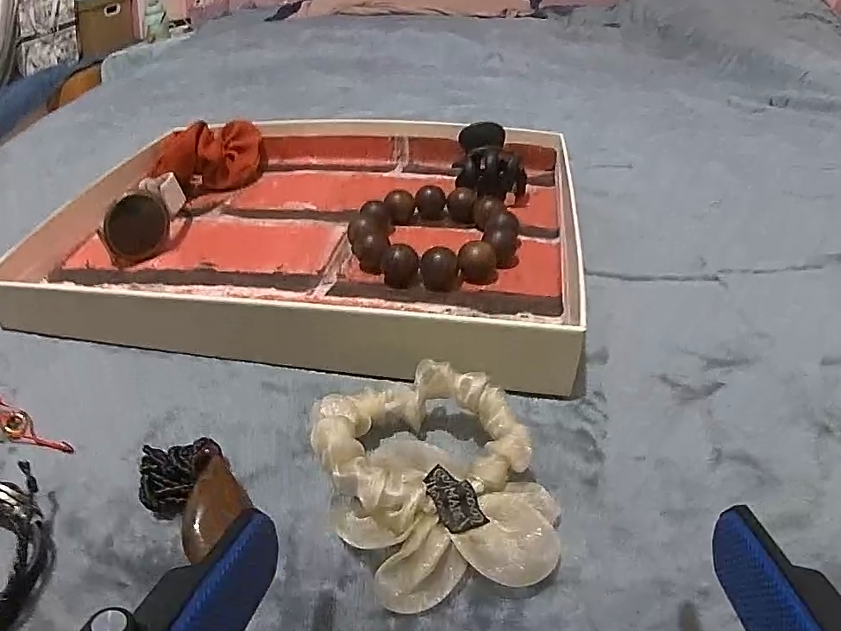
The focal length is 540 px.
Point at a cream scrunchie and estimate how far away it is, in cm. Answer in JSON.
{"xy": [382, 506], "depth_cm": 14.1}
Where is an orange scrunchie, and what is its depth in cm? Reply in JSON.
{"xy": [210, 159], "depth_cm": 31.9}
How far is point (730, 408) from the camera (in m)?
0.212
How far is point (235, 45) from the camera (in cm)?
85.7
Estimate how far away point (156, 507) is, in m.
0.151
